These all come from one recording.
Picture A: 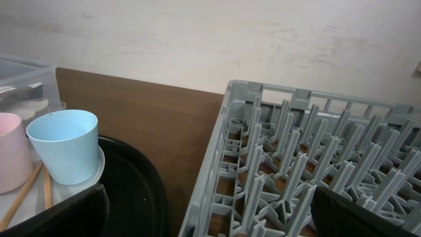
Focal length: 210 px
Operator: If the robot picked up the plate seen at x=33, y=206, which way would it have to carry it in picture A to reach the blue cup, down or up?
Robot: up
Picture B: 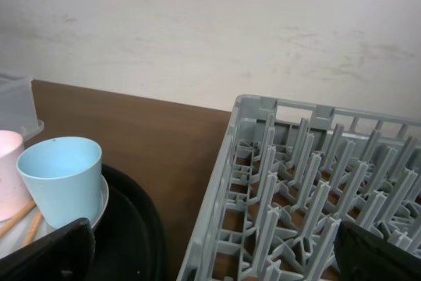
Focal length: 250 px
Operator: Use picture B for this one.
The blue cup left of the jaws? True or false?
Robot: True.
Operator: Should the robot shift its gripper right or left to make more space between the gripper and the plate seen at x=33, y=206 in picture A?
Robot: right
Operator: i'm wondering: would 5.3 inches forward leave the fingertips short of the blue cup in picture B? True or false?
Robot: True.
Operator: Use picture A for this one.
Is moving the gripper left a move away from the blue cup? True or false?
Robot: False.
